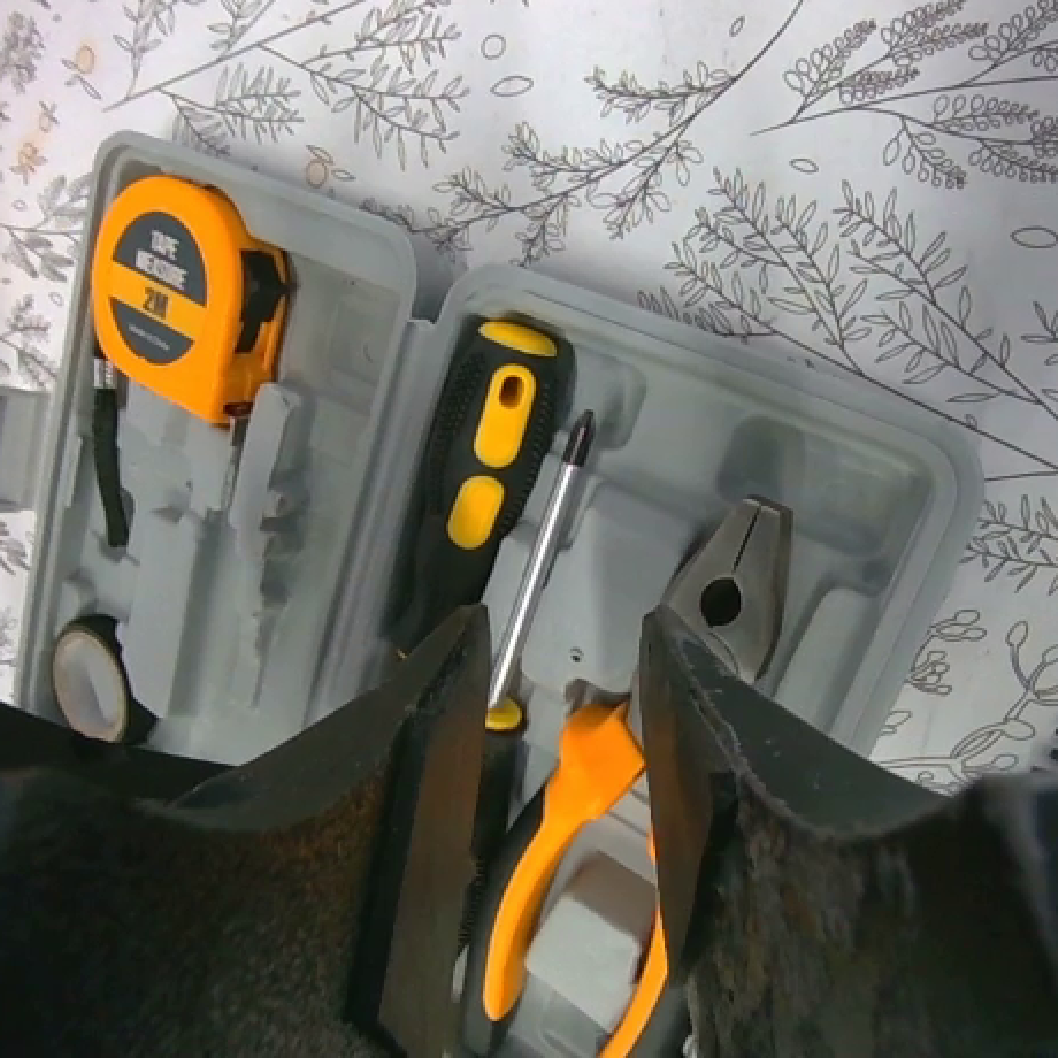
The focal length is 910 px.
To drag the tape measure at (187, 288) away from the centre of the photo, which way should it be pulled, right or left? Left
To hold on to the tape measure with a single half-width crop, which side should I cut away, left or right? Right
